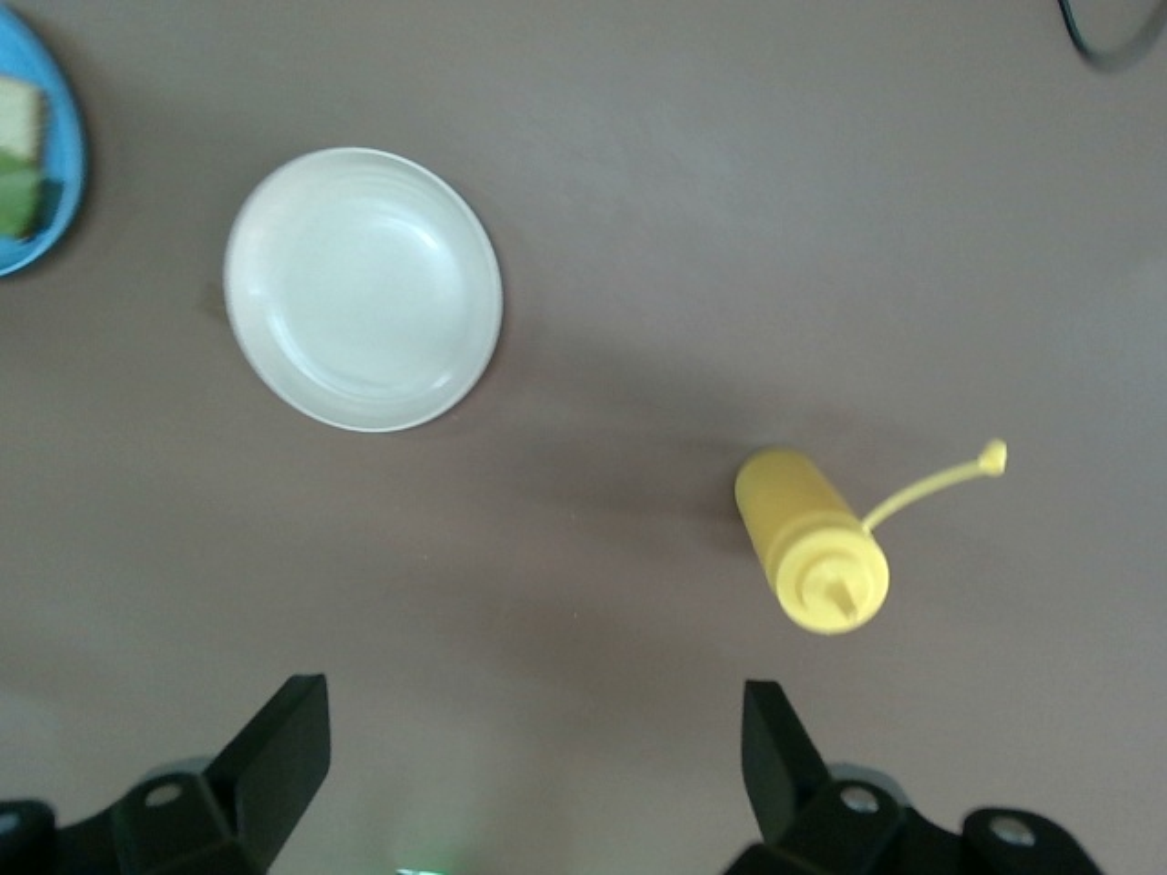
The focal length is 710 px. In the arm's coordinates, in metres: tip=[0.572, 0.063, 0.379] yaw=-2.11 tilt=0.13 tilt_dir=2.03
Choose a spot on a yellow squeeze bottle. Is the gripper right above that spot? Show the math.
Yellow squeeze bottle: pixel (825, 564)
Going straight down, the gripper lands at: (604, 406)
Offset right in the image ≈ 0.124 m
Offset up in the image ≈ -0.055 m
Image right, in the arm's axes = (cos(yaw), sin(yaw)) = (cos(-2.11), sin(-2.11)) = (-0.513, -0.858)
Image up, in the arm's axes = (-sin(yaw), cos(yaw)) = (0.858, -0.513)
Move = offset right × image right + offset up × image up = 0.124 × (-0.513, -0.858) + (-0.055) × (0.858, -0.513) = (-0.111, -0.078) m
Goal = tip + move = (0.572, 0.063) + (-0.111, -0.078) = (0.461, -0.015) m
Length of the move = √((-0.111)² + (-0.078)²) = 0.136 m
Lined up (within 0.02 m)? 0.136 ≥ 0.02, so no
